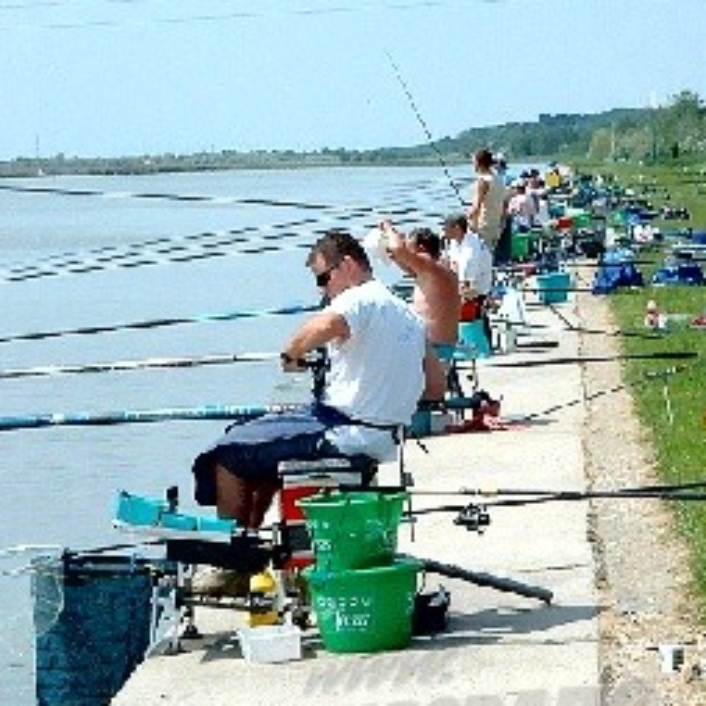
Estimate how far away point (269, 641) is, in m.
9.62
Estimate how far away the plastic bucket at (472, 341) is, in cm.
2120.3
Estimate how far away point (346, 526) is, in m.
9.54
